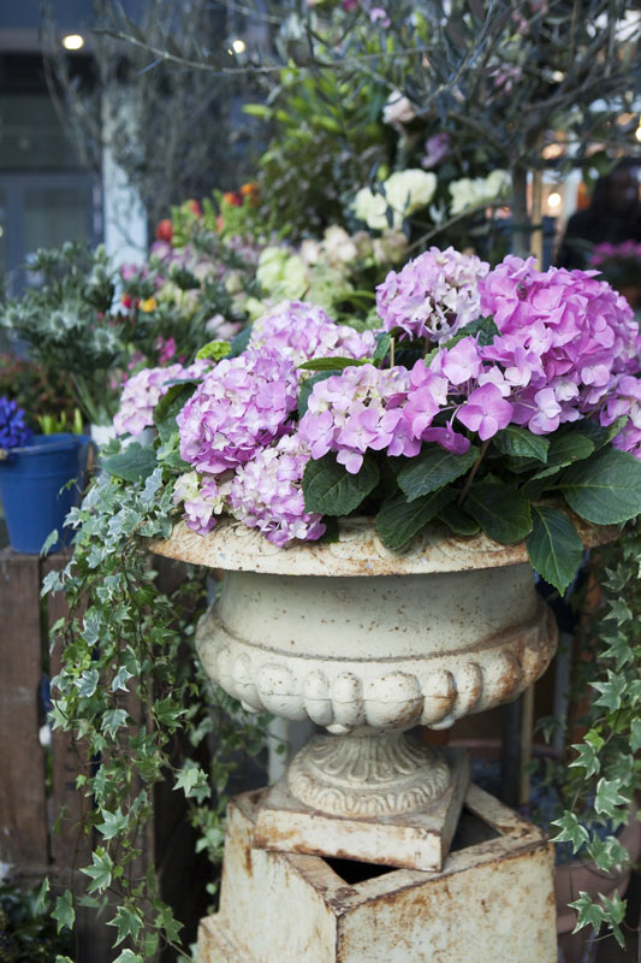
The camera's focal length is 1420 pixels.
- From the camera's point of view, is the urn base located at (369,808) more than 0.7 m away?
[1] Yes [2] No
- 1
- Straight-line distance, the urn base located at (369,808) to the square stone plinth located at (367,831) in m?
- 0.03 m
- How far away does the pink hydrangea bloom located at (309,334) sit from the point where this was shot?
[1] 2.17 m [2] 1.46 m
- 2
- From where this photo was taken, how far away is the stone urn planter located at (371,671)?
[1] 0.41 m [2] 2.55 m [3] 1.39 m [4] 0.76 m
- 3
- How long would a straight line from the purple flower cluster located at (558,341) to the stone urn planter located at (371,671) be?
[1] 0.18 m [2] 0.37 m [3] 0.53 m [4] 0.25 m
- 2
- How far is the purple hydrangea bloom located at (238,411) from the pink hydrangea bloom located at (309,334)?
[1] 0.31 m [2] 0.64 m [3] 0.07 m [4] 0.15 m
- 4
